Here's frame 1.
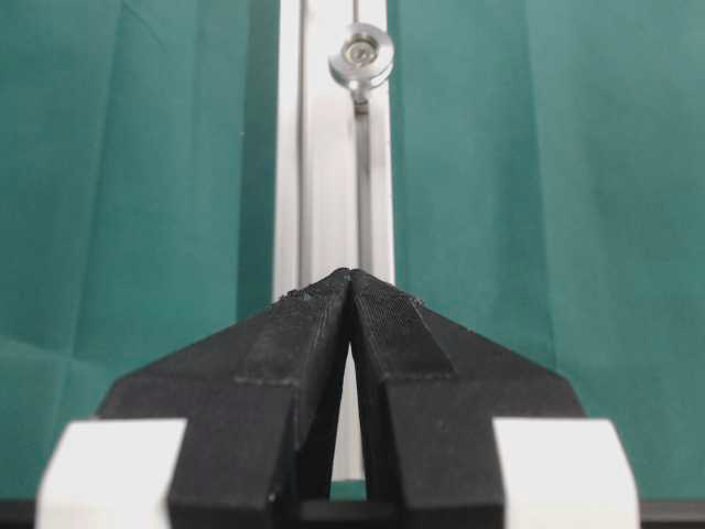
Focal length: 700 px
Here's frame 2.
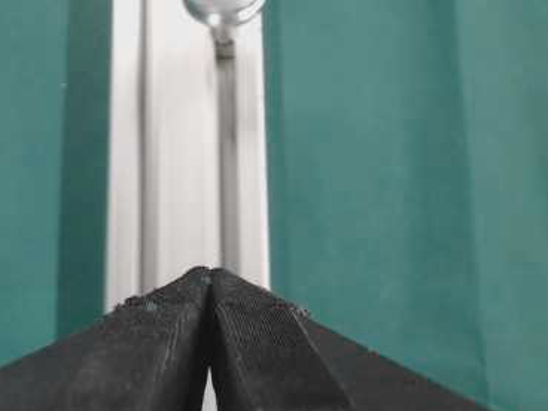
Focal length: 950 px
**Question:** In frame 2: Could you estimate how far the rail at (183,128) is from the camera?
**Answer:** approx. 32.8 cm

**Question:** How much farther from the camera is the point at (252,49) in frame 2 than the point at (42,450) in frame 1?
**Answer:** 5.0 cm

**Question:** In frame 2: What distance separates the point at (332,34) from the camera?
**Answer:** approx. 35.4 cm

